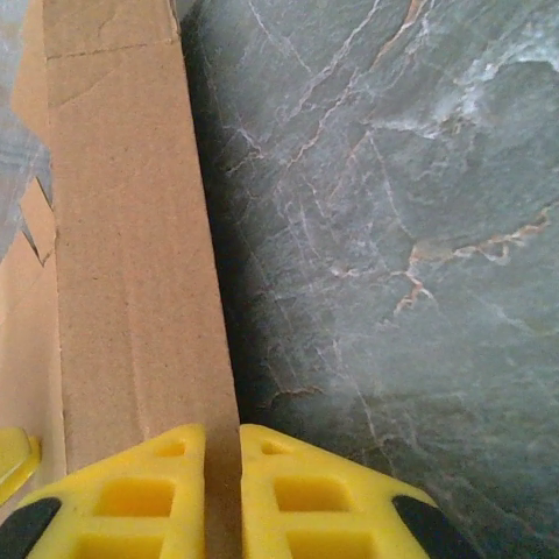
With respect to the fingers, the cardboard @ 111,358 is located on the left.
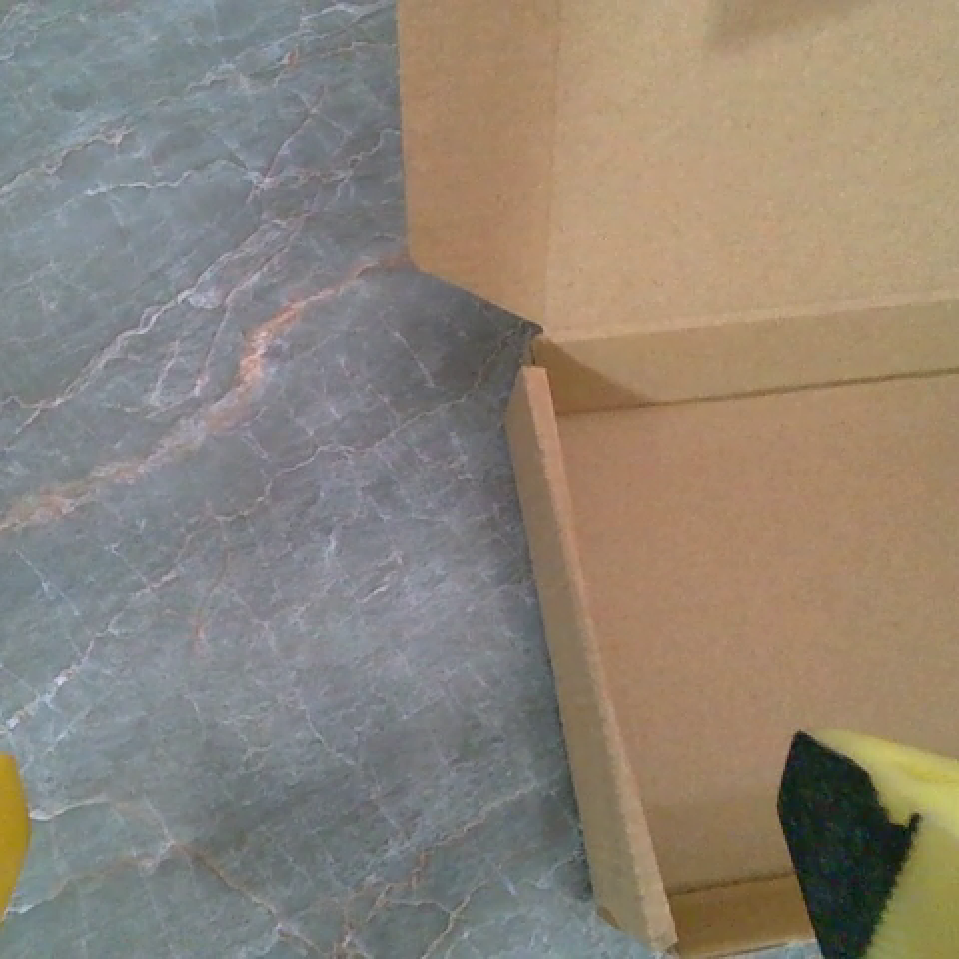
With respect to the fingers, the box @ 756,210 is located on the right.
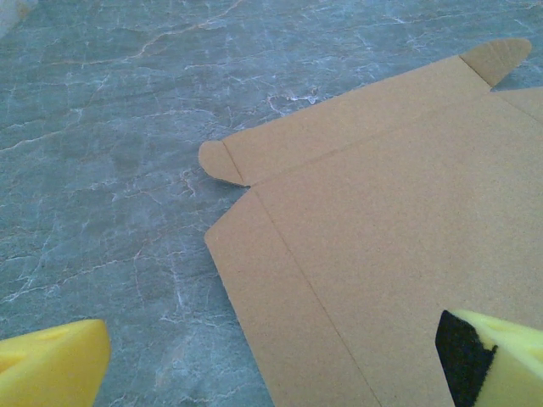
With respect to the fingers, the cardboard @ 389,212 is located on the right.
